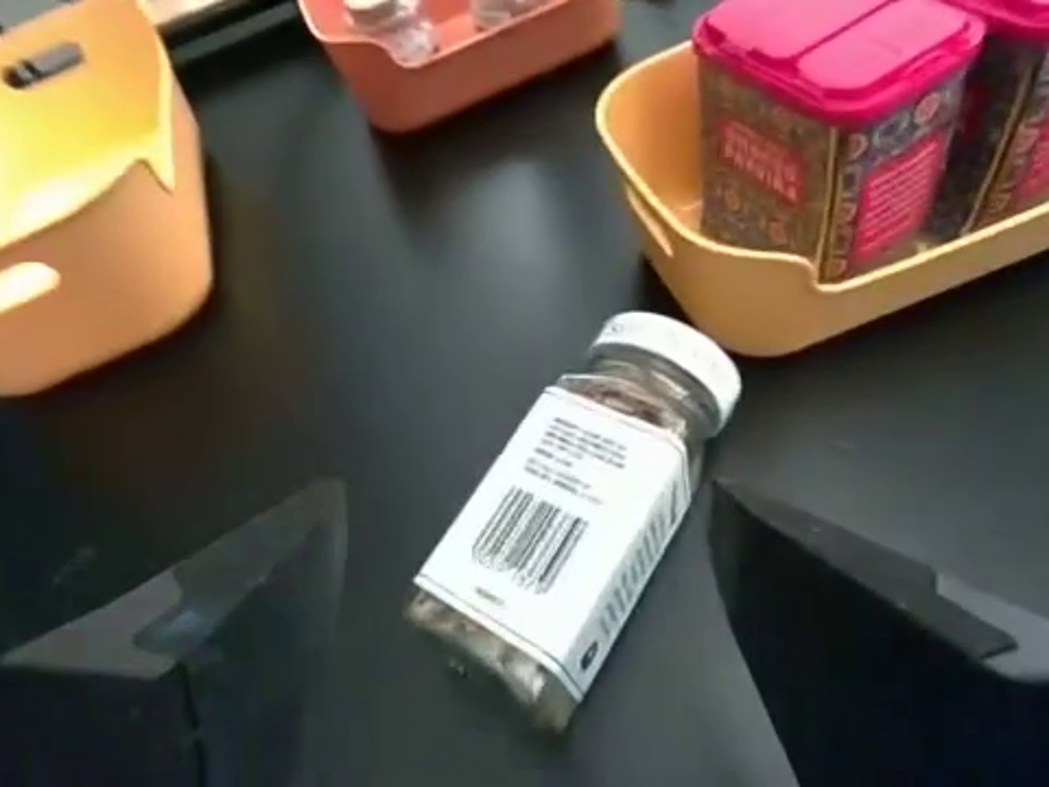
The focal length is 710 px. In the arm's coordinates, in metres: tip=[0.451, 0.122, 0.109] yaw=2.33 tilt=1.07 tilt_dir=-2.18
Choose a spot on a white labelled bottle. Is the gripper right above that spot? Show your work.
White labelled bottle: at (580, 514)
Spot straight below the gripper: (644, 699)
Gap right in the picture ~ -0.004 m
Gap up in the picture ~ 0.032 m
Picture right, in the arm's axes = (cos(yaw), sin(yaw)) = (cos(2.33), sin(2.33)) = (-0.688, 0.725)
Picture up, in the arm's axes = (-sin(yaw), cos(yaw)) = (-0.725, -0.688)
Move = gap right * picture right + gap up * picture up = -0.004 * (-0.688, 0.725) + 0.032 * (-0.725, -0.688) = (-0.020, -0.025) m
New position = tip + move = (0.451, 0.122) + (-0.020, -0.025) = (0.431, 0.097) m
Distance to move = sqrt((-0.020)**2 + (-0.025)**2) = 0.032 m
Lined up (within 0.02 m)? 0.032 >= 0.02, so no
